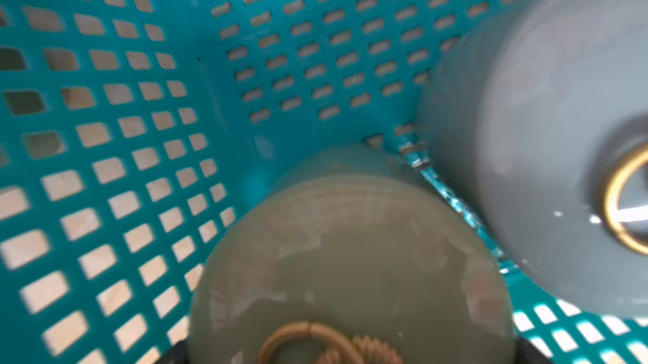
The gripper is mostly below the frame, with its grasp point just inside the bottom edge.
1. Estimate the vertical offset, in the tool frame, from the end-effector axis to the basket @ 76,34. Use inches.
In the gripper's own frame, the vertical correction needed to align with the basket @ 76,34 is 2.9 inches up.
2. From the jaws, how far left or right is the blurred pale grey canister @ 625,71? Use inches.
It comes to 2.1 inches to the right.
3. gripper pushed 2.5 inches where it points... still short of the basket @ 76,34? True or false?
False
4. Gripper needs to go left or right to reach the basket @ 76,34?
The answer is left.
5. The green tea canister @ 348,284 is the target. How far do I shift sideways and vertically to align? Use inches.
Go 0.0 inches to the left and 1.3 inches up.
